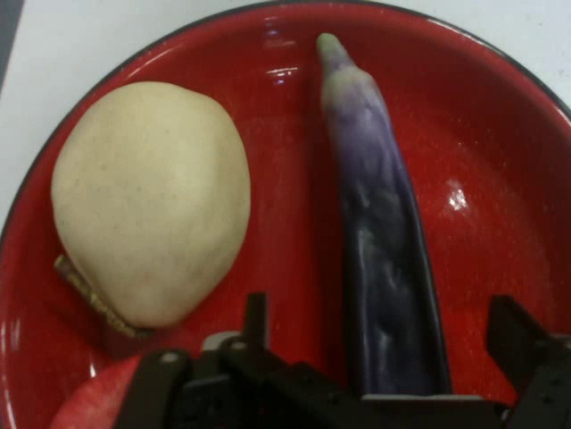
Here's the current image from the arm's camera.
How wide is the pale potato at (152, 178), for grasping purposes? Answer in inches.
Close to 3.2 inches.
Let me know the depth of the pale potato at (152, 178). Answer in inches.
The camera is 7.5 inches from the pale potato at (152, 178).
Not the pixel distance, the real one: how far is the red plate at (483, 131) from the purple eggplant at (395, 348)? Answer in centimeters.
They're about 9.8 centimeters apart.
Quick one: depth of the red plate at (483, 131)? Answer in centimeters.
22.9 centimeters, roughly.
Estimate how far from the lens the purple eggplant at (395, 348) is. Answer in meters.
That's 0.203 meters.
